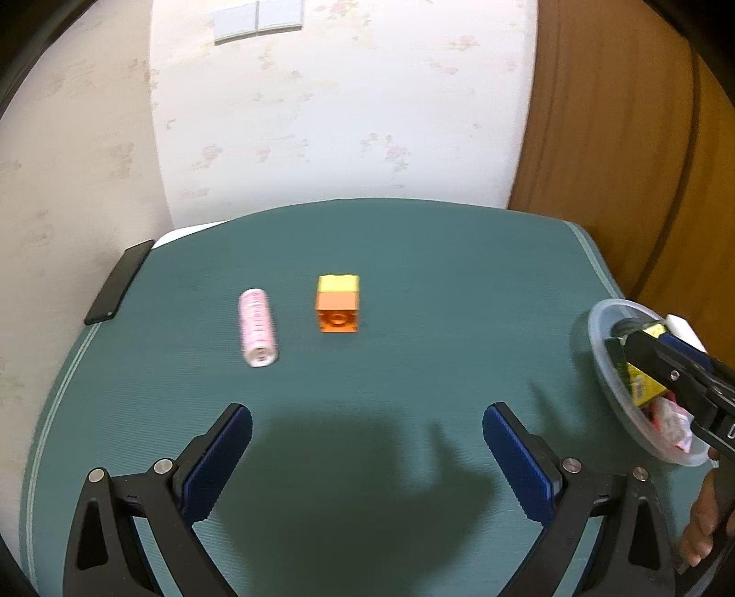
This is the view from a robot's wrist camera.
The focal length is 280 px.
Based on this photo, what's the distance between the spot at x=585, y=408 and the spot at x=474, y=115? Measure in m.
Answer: The distance from the spot at x=585, y=408 to the spot at x=474, y=115 is 0.596 m.
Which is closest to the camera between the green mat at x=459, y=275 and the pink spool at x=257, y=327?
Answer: In the comparison between the green mat at x=459, y=275 and the pink spool at x=257, y=327, the closer to the camera is the pink spool.
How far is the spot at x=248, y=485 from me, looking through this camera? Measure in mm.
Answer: From where the picture was taken, the spot at x=248, y=485 is about 145 mm away.
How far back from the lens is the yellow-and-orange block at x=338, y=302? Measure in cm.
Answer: The range from the camera to the yellow-and-orange block at x=338, y=302 is 22.2 cm.
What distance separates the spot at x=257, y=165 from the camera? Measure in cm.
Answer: From the lens, the spot at x=257, y=165 is about 48.5 cm away.
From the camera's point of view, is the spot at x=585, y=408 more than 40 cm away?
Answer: no
